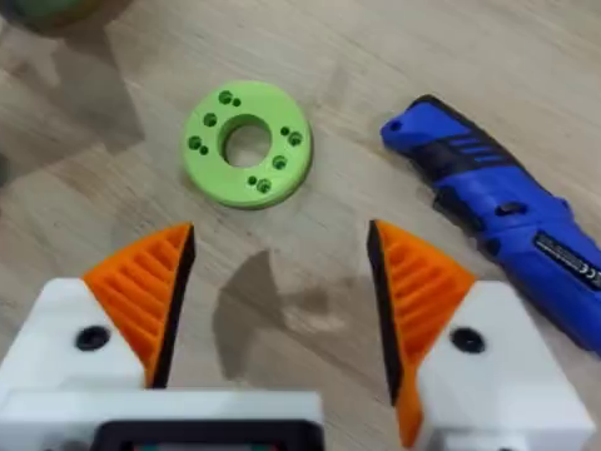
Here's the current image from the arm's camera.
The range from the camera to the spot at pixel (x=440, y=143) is 28.8 centimetres.
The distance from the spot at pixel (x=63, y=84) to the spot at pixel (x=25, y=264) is 14.1 centimetres.
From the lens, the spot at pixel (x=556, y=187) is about 31.7 centimetres away.
